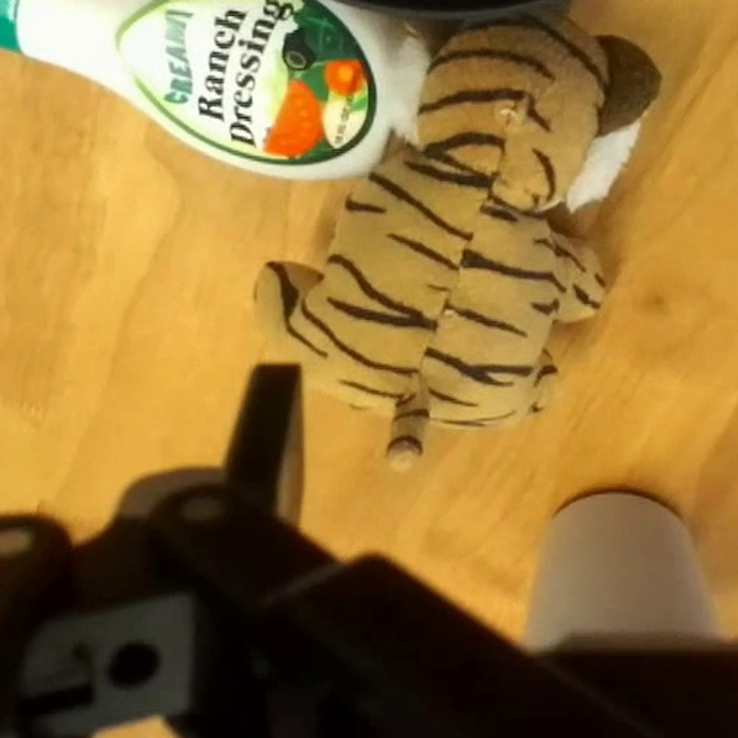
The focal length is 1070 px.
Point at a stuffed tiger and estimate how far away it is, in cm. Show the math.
Location: (412, 328)
Opposite edges: (351, 403), (637, 48)
Size in pixels = √((637 - 351)² + (403 - 48)²) = 456 px
True size ≈ 12.3 cm
Depth = focal length × true size / size in pixels = 1070 × 12.3 / 456 = 28.9 cm
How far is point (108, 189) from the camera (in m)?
0.37
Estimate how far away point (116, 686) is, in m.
0.11
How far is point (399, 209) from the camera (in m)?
0.28
